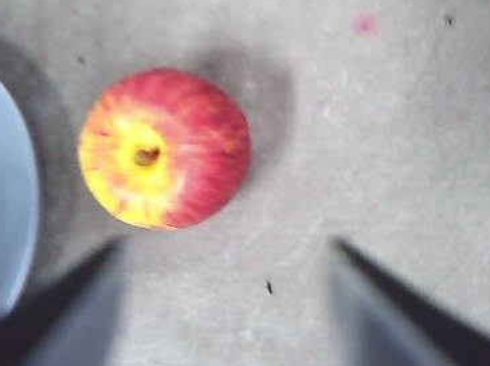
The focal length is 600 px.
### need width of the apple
2.8 in.

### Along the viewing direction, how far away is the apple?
9.9 in.

